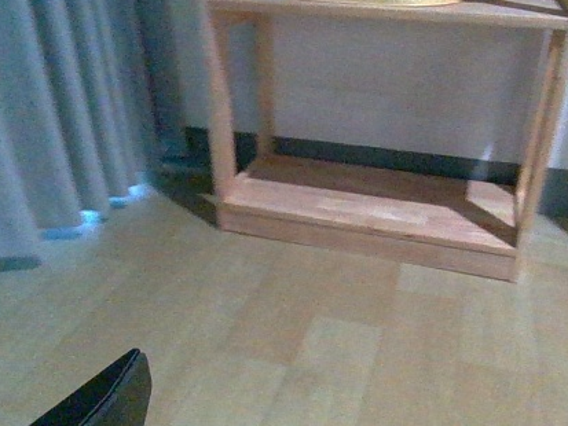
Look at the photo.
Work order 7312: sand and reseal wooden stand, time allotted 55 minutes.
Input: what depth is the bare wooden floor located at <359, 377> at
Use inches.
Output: ~31.5 inches
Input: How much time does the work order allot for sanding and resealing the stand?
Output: The work order allots 55 minutes.
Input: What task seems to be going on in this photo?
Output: No clear task can be made out, as the view just shows a floor, curtains and a wooden stand.
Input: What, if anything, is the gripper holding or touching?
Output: Nothing can be seen being held or touched by the gripper.
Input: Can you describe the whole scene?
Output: A light wooden stand with an open lower shelf stands on a pale wood-look floor, in front of a light wall with a dark strip along its base. Blue-grey curtains hang on the left, with bright light showing beneath them. A dark object pokes into view at the lower left, and the bottom of something yellowish is just visible on top of the stand.
